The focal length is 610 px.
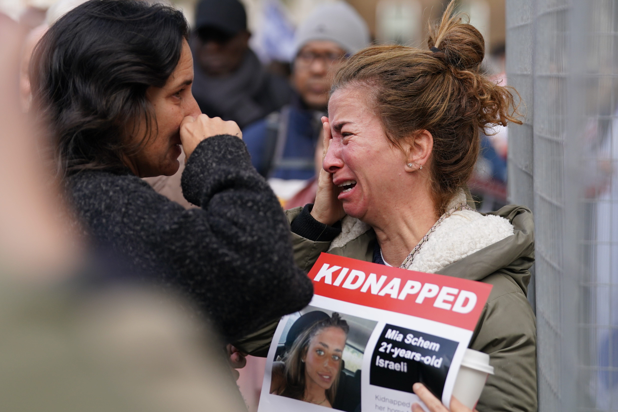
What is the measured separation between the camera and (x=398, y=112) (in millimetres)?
2016

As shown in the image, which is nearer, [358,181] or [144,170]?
[144,170]

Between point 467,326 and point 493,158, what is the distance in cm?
395

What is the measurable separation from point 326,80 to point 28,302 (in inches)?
78.8

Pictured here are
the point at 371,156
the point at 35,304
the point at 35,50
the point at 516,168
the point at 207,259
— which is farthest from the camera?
the point at 516,168

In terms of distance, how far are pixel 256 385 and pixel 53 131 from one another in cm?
144

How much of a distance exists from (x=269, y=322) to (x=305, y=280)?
0.13m

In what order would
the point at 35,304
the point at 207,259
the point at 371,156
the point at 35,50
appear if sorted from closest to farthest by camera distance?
the point at 35,304
the point at 207,259
the point at 35,50
the point at 371,156

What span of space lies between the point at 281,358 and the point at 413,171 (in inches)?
30.1

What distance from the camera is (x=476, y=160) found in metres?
2.13

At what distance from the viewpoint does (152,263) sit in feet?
4.14

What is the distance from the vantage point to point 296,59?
4.69 metres

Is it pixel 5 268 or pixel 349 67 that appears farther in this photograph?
pixel 349 67

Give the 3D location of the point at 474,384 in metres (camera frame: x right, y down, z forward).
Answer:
(0.40, 0.43, 1.49)

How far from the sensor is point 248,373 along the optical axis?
2.49m

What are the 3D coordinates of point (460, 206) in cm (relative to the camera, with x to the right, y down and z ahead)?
(50, 0, 204)

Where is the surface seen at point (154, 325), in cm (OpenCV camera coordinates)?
(-21, 16, 83)

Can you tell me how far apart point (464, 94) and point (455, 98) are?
4 cm

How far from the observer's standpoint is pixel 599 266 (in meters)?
1.37

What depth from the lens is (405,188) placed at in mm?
2062

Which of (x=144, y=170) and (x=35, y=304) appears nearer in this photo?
(x=35, y=304)

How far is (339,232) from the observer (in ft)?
7.20

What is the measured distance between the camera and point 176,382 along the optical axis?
83 centimetres
